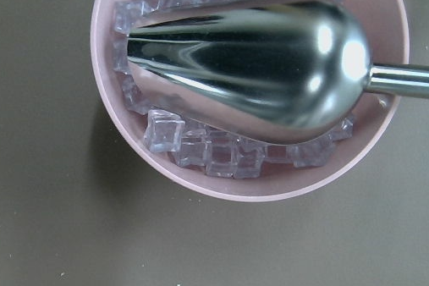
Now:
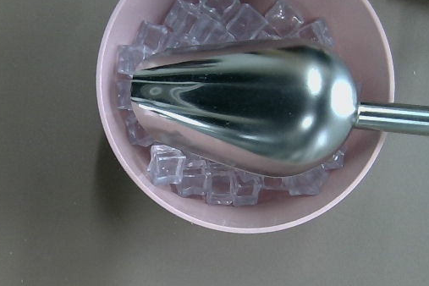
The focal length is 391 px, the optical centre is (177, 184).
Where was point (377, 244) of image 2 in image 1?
[384, 225]
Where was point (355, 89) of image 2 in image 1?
[368, 48]
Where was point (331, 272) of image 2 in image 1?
[335, 254]
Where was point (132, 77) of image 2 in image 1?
[129, 35]
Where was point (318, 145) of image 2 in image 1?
[326, 108]
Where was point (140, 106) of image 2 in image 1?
[137, 66]
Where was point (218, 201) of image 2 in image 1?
[218, 173]
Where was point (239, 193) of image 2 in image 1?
[241, 164]
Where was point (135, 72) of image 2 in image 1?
[132, 29]
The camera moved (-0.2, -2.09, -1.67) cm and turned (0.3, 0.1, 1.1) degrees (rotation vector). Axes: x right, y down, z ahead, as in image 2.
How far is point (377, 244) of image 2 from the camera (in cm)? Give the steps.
Same point in image 1: (384, 225)
Lens distortion: small
Without the rotation = (384, 225) rotated by (-0.3, -0.1, -1.1) degrees = (384, 223)
Shift in y = 223 - 244 = -21 px
Pixels from centre = 223 - 184 = 39 px
Depth = (focal length * move down - pixels from centre * move ahead) / shift = (391 * (-2.09) - 39 * (-1.67)) / (-21) = (-817.19 - (-65.13)) / (-21) = -752.06 / (-21) = 35.8 cm
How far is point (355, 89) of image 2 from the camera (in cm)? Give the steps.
Same point in image 1: (368, 48)
Lens distortion: small
Without the rotation = (368, 48) rotated by (-0.3, -0.1, -1.1) degrees = (364, 47)
Shift in y = 47 - 89 = -42 px
Pixels from centre = 47 - 184 = -137 px
Depth = (focal length * move down - pixels from centre * move ahead) / shift = (391 * (-2.09) - (-137) * (-1.67)) / (-42) = (-817.19 - 228.79) / (-42) = -1045.98 / (-42) = 24.9 cm
